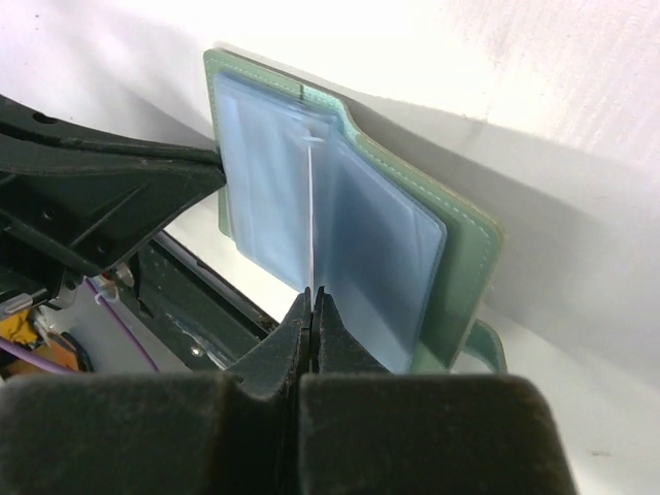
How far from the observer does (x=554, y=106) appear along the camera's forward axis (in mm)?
112

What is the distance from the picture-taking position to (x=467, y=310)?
13.3 cm

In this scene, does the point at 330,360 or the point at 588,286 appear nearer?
the point at 330,360

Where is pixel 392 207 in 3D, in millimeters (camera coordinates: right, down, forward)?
(20, -14, 133)

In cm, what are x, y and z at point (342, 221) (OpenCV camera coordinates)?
(0.4, -1.1, 15.7)

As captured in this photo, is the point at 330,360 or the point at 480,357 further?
the point at 480,357

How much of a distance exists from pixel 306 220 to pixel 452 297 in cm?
6.9

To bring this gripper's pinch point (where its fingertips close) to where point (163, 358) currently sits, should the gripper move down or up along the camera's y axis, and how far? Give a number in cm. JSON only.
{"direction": "down", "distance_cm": 9.7}

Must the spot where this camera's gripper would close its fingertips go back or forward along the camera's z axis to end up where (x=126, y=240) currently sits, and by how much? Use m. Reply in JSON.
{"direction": "forward", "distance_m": 0.060}

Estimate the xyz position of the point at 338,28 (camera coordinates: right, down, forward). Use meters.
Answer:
(0.002, -0.078, 0.142)

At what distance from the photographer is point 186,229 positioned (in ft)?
0.92

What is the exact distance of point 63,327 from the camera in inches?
28.18

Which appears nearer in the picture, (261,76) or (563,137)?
(563,137)

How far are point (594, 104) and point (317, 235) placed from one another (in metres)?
0.10

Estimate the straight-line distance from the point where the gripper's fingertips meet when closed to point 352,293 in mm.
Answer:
23

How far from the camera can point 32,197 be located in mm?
179

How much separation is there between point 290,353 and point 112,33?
23.3 centimetres

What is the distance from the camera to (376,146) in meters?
0.13

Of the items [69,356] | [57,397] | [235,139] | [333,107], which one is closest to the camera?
[57,397]

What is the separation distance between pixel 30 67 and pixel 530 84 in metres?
0.38

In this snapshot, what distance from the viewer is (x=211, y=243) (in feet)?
0.87

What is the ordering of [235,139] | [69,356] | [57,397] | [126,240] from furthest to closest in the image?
[69,356] → [126,240] → [235,139] → [57,397]

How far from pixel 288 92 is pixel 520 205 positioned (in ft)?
0.32

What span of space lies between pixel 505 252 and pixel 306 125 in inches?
3.34

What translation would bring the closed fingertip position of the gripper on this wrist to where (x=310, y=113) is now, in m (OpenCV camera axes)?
(-0.002, -0.070, 0.001)

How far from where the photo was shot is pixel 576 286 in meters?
0.13

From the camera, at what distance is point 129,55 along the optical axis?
0.23 metres
